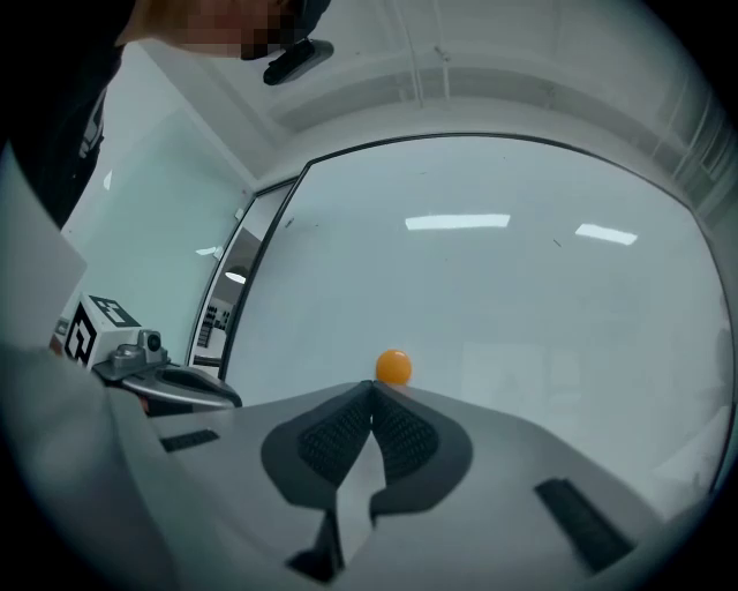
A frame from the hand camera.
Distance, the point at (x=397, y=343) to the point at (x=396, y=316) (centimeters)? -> 2.5 centimeters
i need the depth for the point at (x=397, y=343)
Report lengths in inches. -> 6.0 inches
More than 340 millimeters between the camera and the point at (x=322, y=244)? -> no
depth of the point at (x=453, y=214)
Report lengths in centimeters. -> 18.3 centimeters
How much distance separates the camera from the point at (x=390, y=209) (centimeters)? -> 21.4 centimeters
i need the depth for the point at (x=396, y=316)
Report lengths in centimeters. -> 16.3 centimeters
